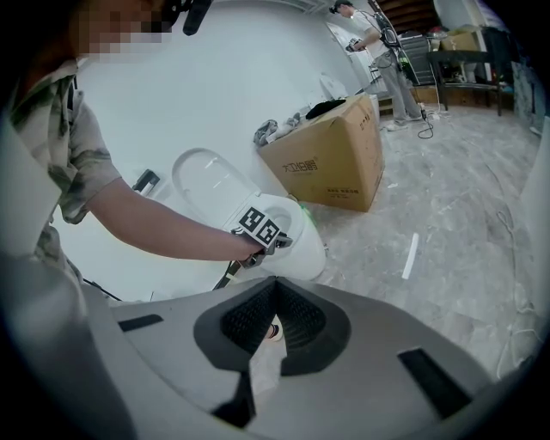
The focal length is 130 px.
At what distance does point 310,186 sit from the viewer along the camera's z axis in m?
1.044

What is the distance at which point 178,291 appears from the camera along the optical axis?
0.911 m

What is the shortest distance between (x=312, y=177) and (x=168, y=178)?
3.589 feet

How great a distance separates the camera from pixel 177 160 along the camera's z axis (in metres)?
0.661

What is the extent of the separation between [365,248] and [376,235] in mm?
113

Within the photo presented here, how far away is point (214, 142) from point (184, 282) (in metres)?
1.252

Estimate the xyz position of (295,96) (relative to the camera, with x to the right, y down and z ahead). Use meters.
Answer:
(0.224, -1.431, 1.271)

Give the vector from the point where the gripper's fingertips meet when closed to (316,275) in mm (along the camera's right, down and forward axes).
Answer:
(246, 324, 610)

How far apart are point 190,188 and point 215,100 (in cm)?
82.2

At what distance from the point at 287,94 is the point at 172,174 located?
1498 mm

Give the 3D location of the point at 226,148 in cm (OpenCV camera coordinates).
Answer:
(-43.1, -55.1, 99.7)

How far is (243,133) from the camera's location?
105.0 cm

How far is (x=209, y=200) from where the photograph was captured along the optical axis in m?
0.780

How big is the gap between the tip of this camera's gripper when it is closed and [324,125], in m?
0.706

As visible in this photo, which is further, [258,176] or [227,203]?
[258,176]

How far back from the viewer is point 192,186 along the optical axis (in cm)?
72.8

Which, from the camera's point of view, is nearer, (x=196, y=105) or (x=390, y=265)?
(x=390, y=265)

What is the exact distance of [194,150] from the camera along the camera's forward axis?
0.711 metres

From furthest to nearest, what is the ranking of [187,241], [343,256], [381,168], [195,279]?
1. [195,279]
2. [381,168]
3. [343,256]
4. [187,241]

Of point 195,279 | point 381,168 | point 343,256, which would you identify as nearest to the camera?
point 343,256

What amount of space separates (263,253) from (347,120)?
0.676m

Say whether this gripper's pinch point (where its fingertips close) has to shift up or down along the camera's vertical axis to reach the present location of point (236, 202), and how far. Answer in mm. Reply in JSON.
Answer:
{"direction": "up", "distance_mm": 124}

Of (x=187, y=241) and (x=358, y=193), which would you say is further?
(x=358, y=193)

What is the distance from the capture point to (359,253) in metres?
0.699

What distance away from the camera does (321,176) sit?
0.864 meters

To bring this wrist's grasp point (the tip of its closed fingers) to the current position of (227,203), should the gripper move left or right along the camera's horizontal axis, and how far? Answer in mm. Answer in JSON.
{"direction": "left", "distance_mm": 328}

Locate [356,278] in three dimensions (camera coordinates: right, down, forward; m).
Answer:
(0.448, 0.369, 0.621)
